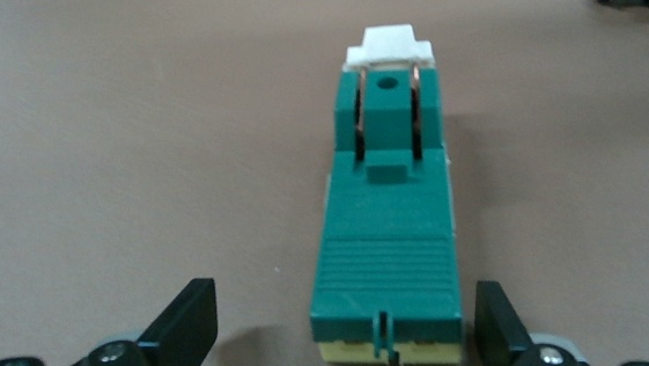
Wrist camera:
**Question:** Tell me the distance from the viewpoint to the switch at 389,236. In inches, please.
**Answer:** About 5.7 in.

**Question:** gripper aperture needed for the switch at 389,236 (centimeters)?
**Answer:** About 4.4 cm.

